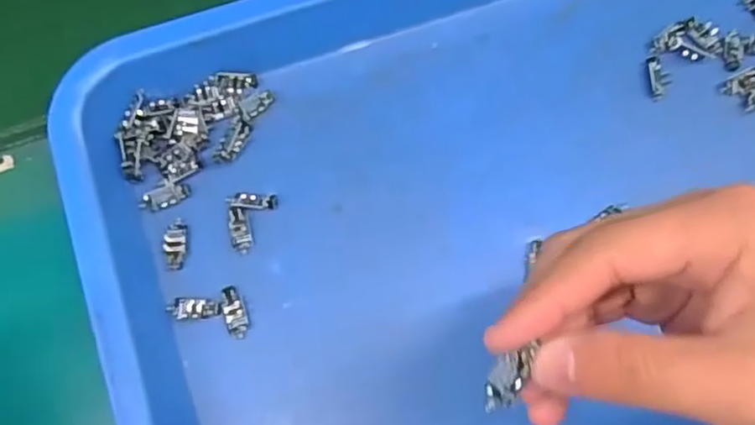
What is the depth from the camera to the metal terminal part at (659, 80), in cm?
37.7
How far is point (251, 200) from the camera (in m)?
0.351
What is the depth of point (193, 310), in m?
0.333
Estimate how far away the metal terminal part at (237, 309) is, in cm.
33.6
